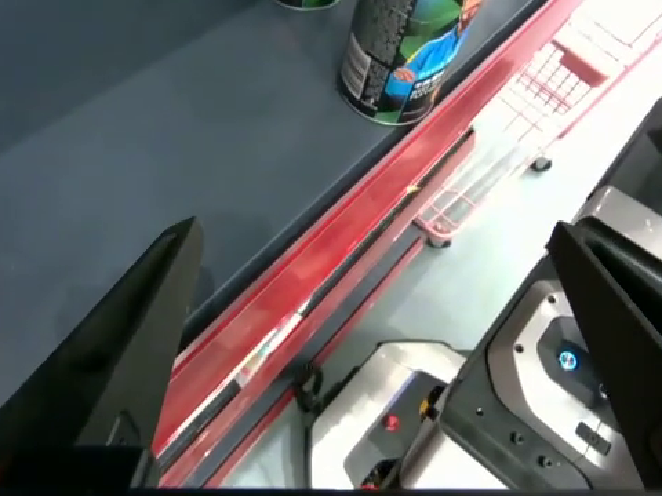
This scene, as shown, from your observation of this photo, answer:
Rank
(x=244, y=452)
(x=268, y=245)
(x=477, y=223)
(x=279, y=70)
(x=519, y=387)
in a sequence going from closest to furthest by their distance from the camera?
(x=268, y=245) < (x=279, y=70) < (x=519, y=387) < (x=244, y=452) < (x=477, y=223)

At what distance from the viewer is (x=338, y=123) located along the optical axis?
28.8 centimetres

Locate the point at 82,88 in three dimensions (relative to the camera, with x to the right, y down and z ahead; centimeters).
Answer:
(-14.3, -9.2, 26.7)

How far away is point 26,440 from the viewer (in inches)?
2.68

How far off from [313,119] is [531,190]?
1483mm

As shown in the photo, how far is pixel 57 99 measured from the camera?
26.1 centimetres

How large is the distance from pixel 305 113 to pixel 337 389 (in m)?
0.87

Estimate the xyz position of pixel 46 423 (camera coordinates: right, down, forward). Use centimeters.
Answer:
(-4.4, 2.7, 7.0)

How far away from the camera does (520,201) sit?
1.55 m

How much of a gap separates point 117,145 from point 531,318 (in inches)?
13.35

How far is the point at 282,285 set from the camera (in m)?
0.25

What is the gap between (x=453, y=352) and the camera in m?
1.06

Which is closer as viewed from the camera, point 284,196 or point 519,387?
point 284,196

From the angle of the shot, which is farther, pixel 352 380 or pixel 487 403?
pixel 352 380

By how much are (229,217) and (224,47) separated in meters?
0.12

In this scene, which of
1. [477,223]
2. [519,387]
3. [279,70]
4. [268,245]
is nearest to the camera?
[268,245]

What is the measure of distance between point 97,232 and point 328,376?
0.95 meters

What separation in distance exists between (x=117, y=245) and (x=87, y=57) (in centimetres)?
12.7

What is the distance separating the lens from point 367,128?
29.0 cm

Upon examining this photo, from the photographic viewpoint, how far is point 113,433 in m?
0.08

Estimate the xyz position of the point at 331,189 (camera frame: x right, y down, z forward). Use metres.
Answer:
(0.001, -0.034, 0.268)

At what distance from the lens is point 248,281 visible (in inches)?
9.34
